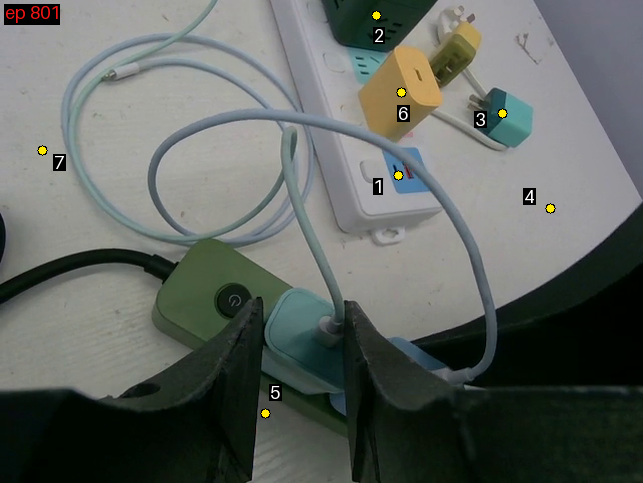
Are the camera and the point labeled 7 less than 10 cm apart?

nope

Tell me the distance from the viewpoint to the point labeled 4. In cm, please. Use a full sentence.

The point labeled 4 is at a depth of 38.9 cm.

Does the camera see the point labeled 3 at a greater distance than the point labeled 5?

yep

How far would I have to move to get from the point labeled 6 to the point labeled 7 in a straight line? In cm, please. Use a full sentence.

The estimated distance from the point labeled 7 to the point labeled 6 is 19.2 cm.

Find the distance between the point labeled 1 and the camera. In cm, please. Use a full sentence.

The camera depth at the point labeled 1 is 25.8 cm.

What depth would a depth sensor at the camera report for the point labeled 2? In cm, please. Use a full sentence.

The point labeled 2 has a depth from the camera of 24.9 cm.

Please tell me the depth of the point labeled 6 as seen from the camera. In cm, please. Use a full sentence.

The distance between the lens and the point labeled 6 is 22.9 cm.

